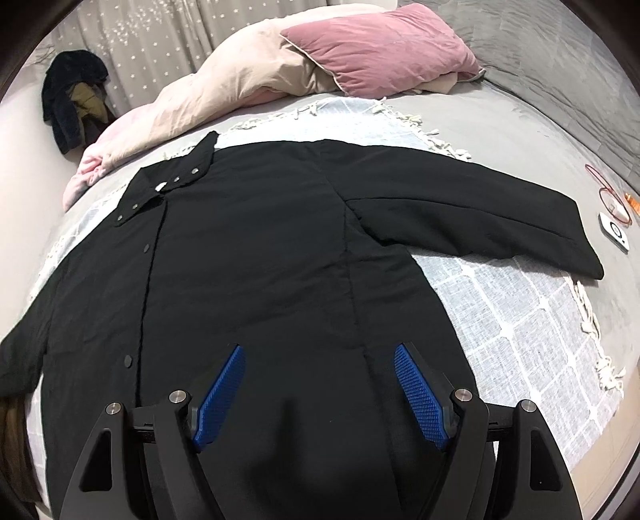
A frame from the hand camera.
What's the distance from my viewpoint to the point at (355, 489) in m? 0.124 meters.
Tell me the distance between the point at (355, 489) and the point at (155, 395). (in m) 0.192 meters.
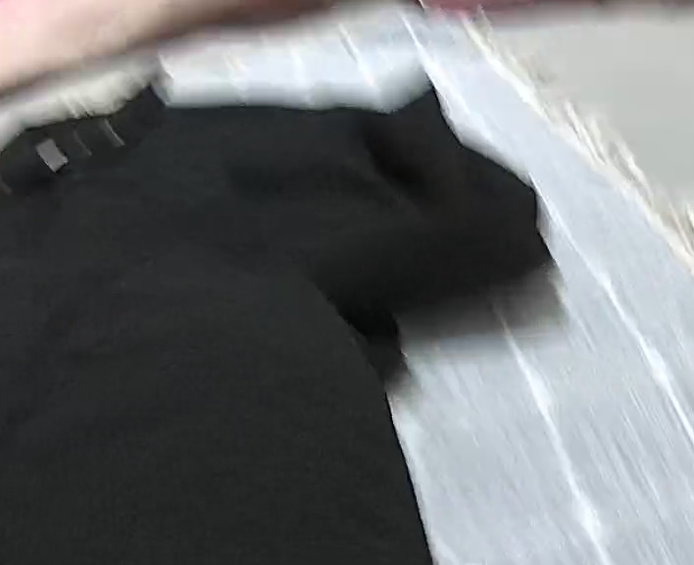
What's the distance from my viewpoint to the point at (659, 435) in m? 0.263 meters.
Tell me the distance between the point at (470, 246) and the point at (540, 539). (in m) 0.171 meters.
